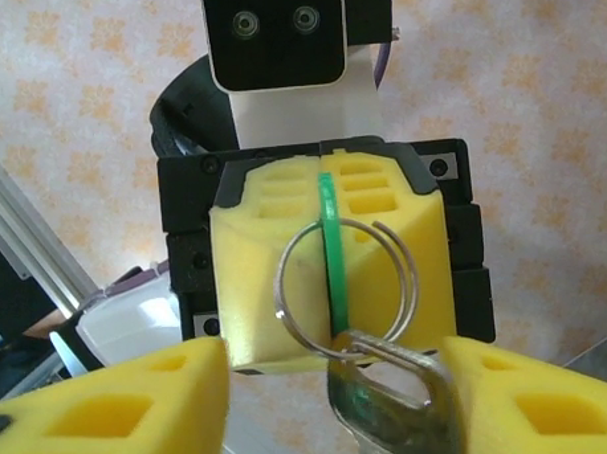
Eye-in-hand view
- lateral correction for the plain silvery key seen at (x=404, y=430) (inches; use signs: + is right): 0.4
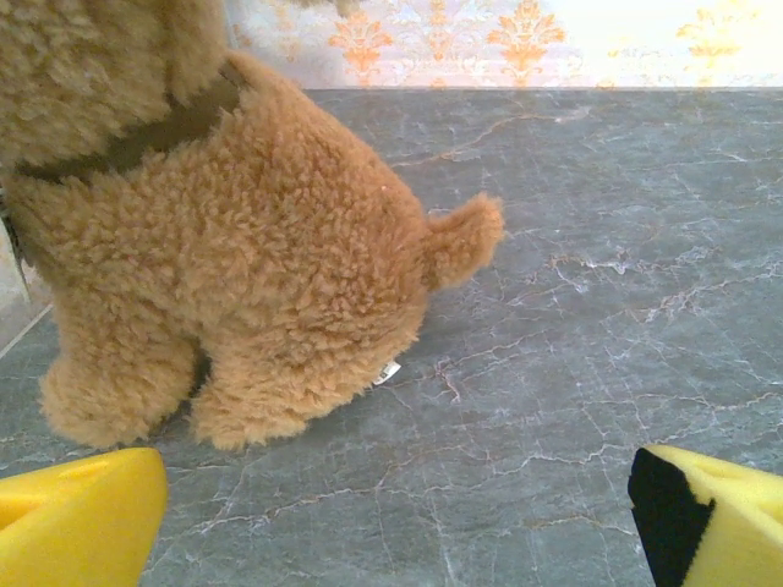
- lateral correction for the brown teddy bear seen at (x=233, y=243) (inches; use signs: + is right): -1.9
